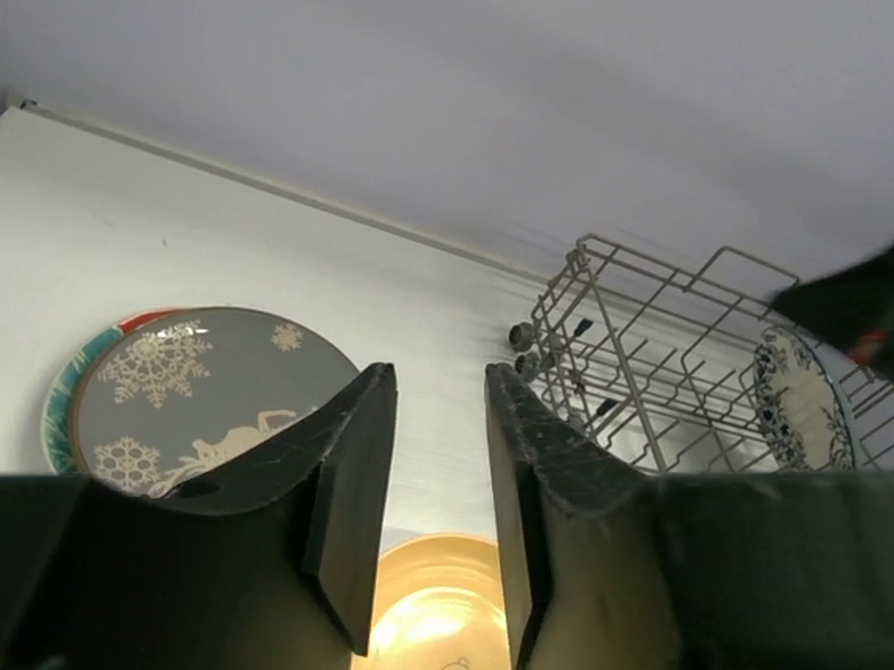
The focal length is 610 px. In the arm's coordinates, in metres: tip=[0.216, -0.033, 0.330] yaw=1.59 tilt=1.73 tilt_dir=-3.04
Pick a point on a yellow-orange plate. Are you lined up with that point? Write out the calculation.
Yellow-orange plate: at (436, 599)
Where the gripper would land if lowered straight down: below the image
Gap right in the image ≈ 0.134 m
Gap up in the image ≈ 0.086 m
Image right, in the arm's axes = (cos(yaw), sin(yaw)) = (cos(1.59), sin(1.59)) = (-0.019, 1.000)
Image up, in the arm's axes = (-sin(yaw), cos(yaw)) = (-1.000, -0.019)
Move = gap right · image right + gap up · image up = 0.134 · (-0.019, 1.000) + 0.086 · (-1.000, -0.019) = (-0.089, 0.132) m
Target = tip + move = (0.216, -0.033) + (-0.089, 0.132) = (0.127, 0.099) m
Length of the move = √((-0.089)² + 0.132²) = 0.159 m
Lined up (within 0.02 m)? 0.159 ≥ 0.02, so no
